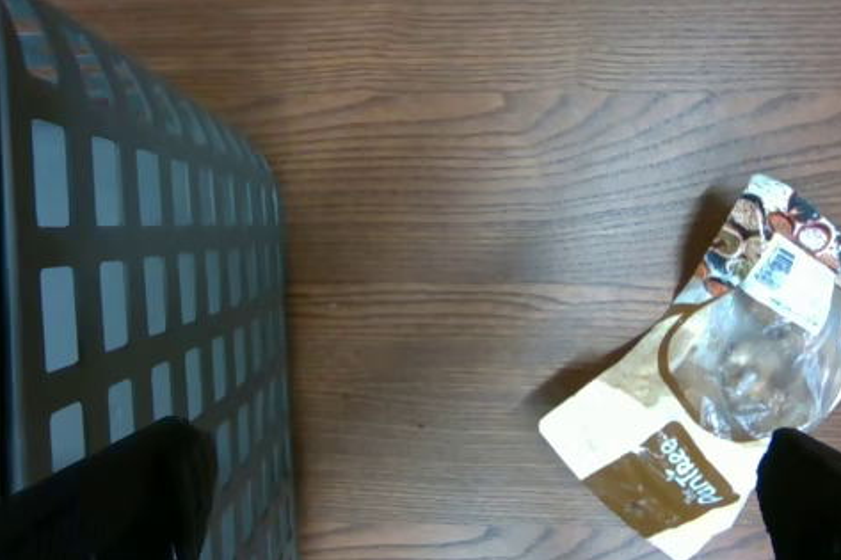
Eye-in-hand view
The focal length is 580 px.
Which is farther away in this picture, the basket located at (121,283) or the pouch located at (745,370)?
the pouch
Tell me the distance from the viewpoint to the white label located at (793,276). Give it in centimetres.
31.9 centimetres
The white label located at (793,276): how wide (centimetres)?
4.8 centimetres
